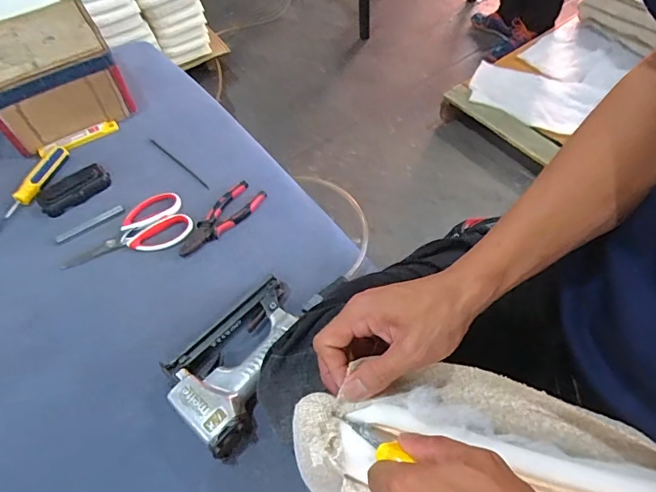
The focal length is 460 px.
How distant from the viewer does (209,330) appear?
56.3 centimetres

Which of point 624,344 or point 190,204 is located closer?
point 624,344

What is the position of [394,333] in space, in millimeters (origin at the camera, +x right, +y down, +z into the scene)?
(48, 64, 332)

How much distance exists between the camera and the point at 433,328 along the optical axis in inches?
12.52

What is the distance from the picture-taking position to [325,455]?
31.5 centimetres

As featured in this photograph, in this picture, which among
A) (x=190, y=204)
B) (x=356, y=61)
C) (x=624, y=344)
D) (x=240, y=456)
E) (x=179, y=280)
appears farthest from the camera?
(x=356, y=61)

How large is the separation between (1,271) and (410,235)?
121.3 centimetres

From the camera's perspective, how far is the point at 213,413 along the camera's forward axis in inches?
19.33

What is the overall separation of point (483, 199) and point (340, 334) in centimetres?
139.7

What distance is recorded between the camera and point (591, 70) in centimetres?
170.5

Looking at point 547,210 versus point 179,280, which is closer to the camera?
point 547,210

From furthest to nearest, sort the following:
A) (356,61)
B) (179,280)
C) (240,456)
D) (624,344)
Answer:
1. (356,61)
2. (179,280)
3. (240,456)
4. (624,344)

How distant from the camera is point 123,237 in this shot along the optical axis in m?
0.676

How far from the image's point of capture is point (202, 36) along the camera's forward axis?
2050 millimetres

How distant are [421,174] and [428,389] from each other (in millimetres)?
1493

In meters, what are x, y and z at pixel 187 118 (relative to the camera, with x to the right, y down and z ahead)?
(-0.263, -0.238, 0.852)

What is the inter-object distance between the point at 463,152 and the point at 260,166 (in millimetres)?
1178

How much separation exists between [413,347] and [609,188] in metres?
0.178

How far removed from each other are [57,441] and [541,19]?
2.160m

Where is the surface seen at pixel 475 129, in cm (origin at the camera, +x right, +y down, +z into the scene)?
(56.0, -44.4, 173.4)

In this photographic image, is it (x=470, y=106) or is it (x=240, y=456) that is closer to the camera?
(x=240, y=456)

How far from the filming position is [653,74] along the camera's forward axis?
1.037 feet

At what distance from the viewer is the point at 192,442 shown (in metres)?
0.513
